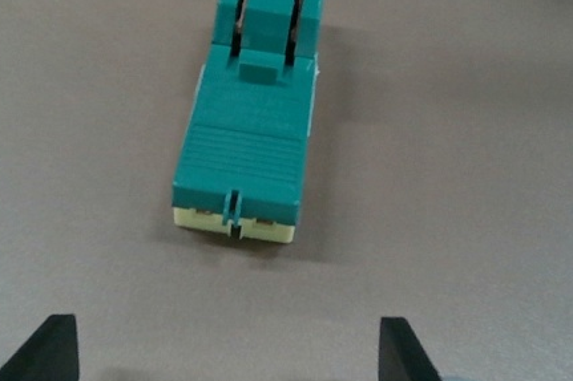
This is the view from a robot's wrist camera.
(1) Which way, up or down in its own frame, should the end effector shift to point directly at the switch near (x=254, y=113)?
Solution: Up.
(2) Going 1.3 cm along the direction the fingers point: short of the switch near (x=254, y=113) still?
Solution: Yep.
